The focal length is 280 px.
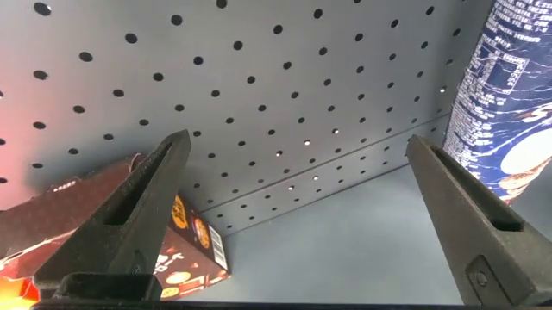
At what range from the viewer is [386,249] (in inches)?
10.22

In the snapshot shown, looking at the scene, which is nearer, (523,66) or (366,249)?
(523,66)

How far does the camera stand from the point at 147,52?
15.3cm

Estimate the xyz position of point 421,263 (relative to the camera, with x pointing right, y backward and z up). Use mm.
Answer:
(126, -245, -90)

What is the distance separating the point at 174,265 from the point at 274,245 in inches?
4.18

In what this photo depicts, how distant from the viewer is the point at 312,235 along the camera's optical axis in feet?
0.94

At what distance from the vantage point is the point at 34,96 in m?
0.15

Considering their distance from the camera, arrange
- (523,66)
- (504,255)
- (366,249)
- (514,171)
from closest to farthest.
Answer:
(504,255), (523,66), (514,171), (366,249)

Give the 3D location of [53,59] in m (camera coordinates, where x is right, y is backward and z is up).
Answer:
(-0.113, -0.141, 0.051)

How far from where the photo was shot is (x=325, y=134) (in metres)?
0.24

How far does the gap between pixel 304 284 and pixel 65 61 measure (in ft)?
0.79

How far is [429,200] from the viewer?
0.364 feet

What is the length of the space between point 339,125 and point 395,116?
56 millimetres

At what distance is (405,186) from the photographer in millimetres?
296

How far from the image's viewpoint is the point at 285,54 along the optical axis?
0.18 metres

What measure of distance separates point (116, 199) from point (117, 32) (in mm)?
99

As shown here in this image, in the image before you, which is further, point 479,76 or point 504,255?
point 479,76

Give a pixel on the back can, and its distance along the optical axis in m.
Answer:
(509, 112), 0.169 m
